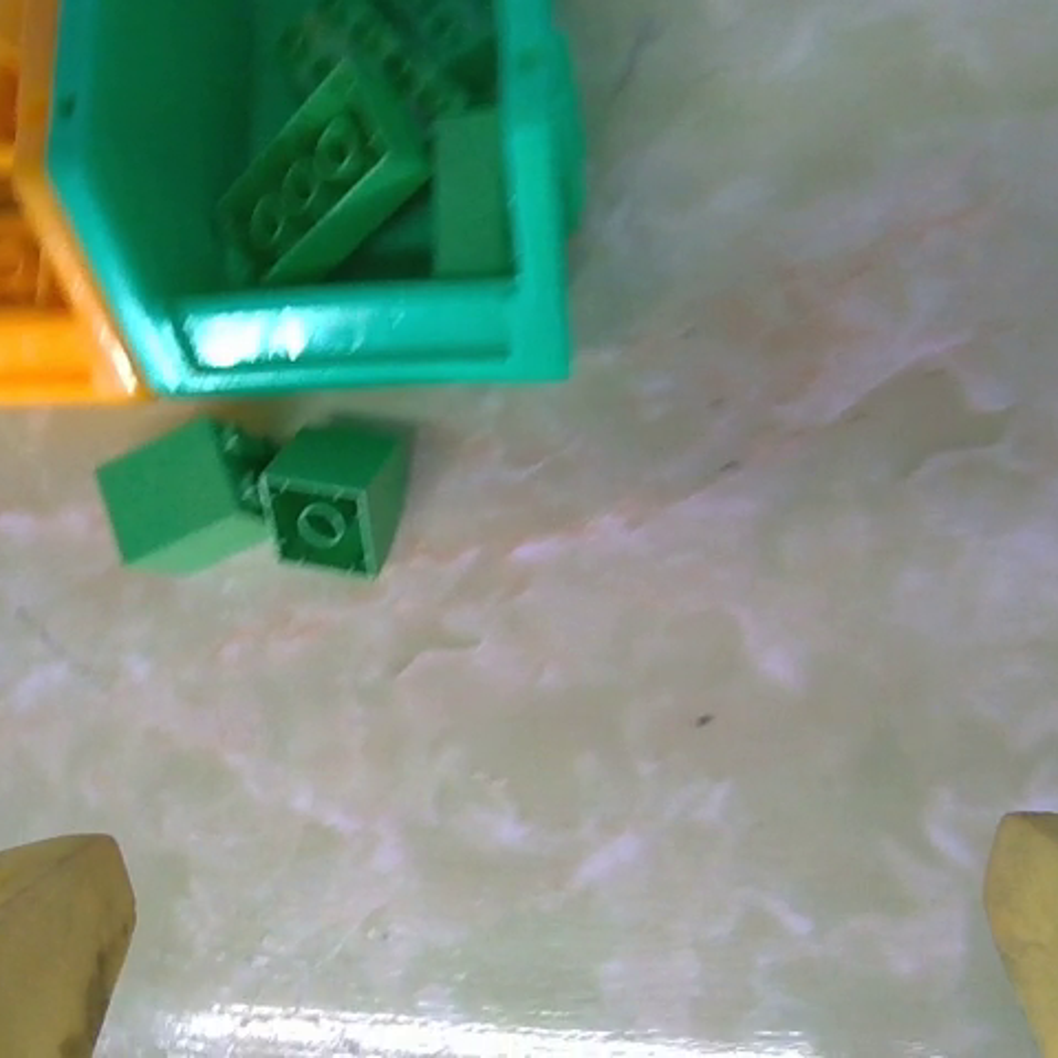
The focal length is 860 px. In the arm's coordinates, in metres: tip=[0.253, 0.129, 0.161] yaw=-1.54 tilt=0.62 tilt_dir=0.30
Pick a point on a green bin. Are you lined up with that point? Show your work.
Green bin: pixel (336, 342)
Going straight down, the gripper lands at: (658, 742)
Offset right in the image ≈ -0.078 m
Offset up in the image ≈ 0.109 m
Image right, in the arm's axes = (cos(yaw), sin(yaw)) = (cos(-1.54), sin(-1.54)) = (0.031, -1.000)
Image up, in the arm's axes = (-sin(yaw), cos(yaw)) = (1.000, 0.031)
Move = offset right × image right + offset up × image up = -0.078 × (0.031, -1.000) + 0.109 × (1.000, 0.031) = (0.107, 0.081) m
Target = tip + move = (0.253, 0.129) + (0.107, 0.081) = (0.360, 0.210) m
Distance to move = √(0.107² + 0.081²) = 0.134 m
Lined up (within 0.02 m)? 0.134 ≥ 0.02, so no
